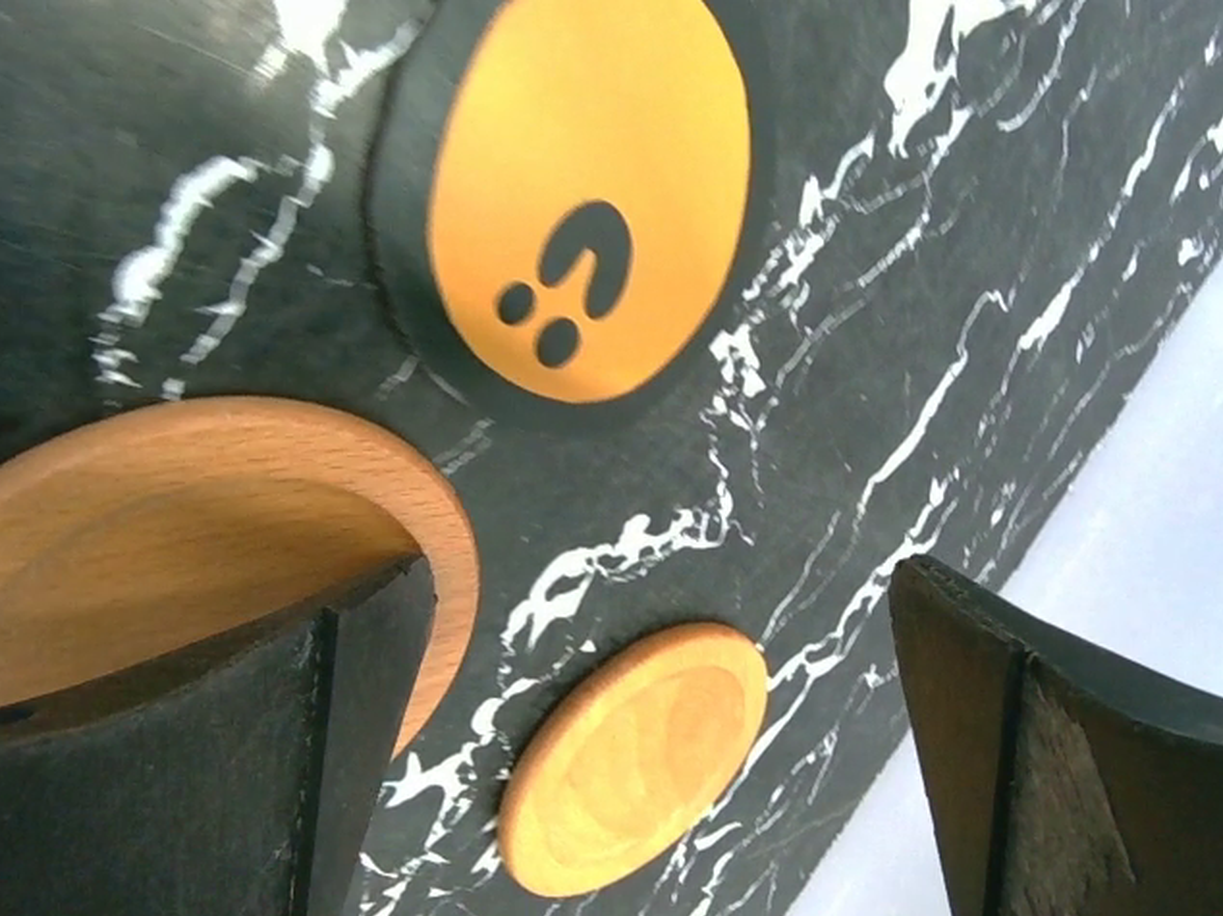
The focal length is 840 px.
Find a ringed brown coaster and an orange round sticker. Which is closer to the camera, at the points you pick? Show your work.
Ringed brown coaster: at (635, 756), depth ≈ 22.8 cm
Orange round sticker: at (595, 145), depth ≈ 14.1 cm
Depths: 14.1 < 22.8
Closer: orange round sticker
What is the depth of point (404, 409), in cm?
14.3
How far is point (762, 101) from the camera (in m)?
0.162
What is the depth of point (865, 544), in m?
0.272
